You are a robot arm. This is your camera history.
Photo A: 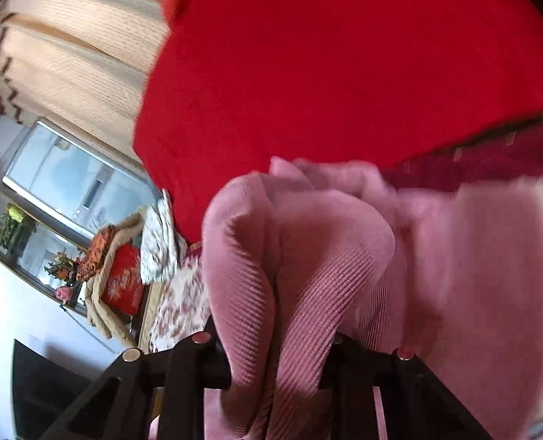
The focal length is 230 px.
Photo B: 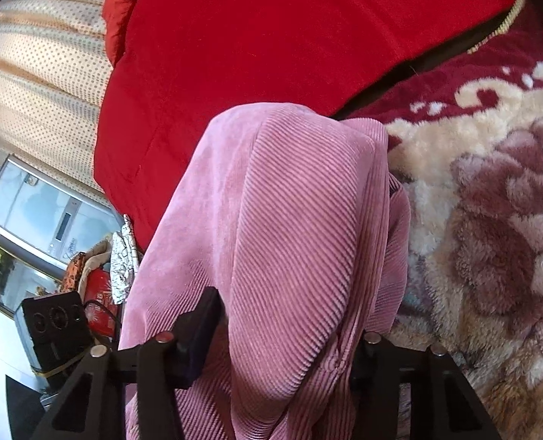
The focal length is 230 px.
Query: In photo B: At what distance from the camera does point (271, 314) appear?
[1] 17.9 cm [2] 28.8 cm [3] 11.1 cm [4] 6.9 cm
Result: 4
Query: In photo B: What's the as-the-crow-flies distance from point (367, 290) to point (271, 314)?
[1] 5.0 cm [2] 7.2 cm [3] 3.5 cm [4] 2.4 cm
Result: 3
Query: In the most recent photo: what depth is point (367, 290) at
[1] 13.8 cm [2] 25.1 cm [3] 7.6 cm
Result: 3
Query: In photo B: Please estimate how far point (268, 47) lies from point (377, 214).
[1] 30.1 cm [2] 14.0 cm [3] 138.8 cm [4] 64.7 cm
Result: 1
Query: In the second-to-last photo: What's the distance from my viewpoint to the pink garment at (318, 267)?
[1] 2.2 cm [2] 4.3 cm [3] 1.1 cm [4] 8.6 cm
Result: 4
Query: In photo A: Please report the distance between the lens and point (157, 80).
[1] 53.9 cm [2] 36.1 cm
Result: 1
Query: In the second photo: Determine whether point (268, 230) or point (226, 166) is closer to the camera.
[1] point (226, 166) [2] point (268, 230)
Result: 2
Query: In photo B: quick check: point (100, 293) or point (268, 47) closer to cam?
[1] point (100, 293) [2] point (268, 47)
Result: 2
